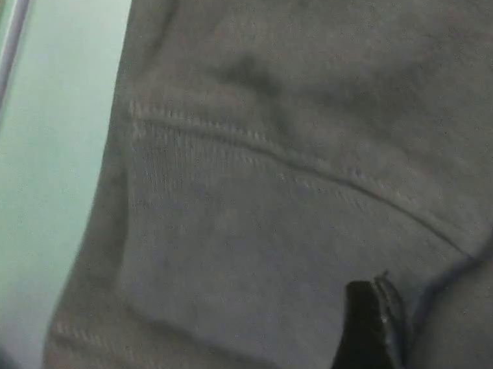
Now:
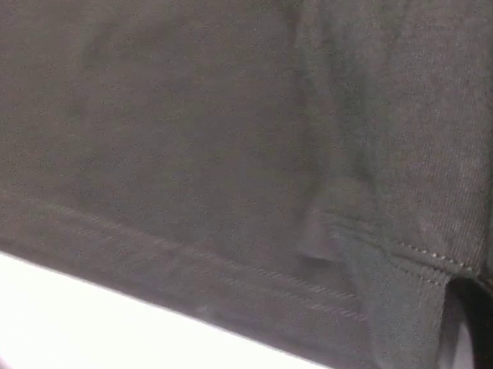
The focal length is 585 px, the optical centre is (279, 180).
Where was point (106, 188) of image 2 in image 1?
out of view
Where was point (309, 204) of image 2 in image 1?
out of view
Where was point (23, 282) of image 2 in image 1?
out of view
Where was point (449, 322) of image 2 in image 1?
on the gripper
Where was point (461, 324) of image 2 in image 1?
on the gripper
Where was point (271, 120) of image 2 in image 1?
out of view
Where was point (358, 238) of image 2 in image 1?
out of view
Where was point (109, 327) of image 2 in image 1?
out of view
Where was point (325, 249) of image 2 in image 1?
out of view
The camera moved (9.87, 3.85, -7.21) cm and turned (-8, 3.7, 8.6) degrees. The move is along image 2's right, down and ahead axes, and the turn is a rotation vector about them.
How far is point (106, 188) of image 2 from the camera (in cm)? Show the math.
Match in image 1: out of view, so can't triangulate
Depth ≈ 21.5 cm
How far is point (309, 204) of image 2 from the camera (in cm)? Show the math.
Match in image 1: out of view, so can't triangulate
Depth ≈ 19.3 cm
